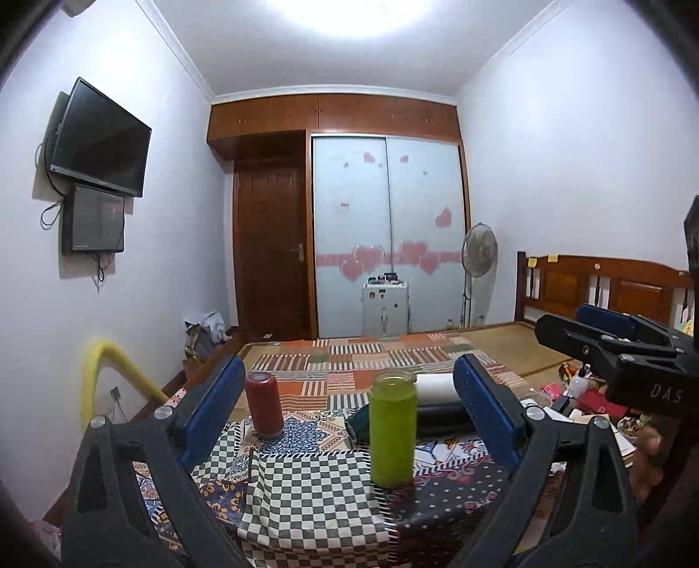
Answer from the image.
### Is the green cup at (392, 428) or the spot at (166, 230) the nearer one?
The green cup at (392, 428)

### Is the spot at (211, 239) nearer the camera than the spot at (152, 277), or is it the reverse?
The spot at (152, 277)

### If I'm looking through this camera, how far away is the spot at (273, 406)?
0.42 m

